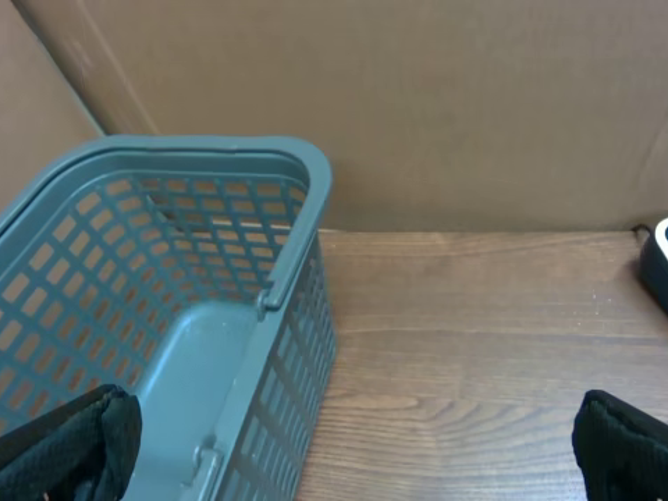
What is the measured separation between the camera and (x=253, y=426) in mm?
289

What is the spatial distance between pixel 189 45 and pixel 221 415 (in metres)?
0.444

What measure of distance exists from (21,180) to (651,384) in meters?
0.796

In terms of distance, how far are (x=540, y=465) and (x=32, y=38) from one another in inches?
31.27

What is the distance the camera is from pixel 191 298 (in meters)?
0.612

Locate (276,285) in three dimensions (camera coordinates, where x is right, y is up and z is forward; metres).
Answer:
(-0.038, -0.023, 0.300)

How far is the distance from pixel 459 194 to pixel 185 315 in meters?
0.409

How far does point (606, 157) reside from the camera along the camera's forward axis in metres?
0.525

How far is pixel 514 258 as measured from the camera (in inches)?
23.91

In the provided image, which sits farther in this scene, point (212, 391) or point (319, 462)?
point (212, 391)

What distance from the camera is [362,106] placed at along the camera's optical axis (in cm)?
54.5

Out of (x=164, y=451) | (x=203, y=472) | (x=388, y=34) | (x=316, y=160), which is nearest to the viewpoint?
(x=203, y=472)

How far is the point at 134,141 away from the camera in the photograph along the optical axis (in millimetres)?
456

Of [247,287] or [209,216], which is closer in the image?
[209,216]

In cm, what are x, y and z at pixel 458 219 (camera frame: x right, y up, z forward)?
(18.2, 4.6, 65.4)

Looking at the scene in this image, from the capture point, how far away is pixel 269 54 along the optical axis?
0.519 meters

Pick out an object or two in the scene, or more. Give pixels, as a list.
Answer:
- basket [304,265]

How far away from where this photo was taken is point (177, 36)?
0.528 m
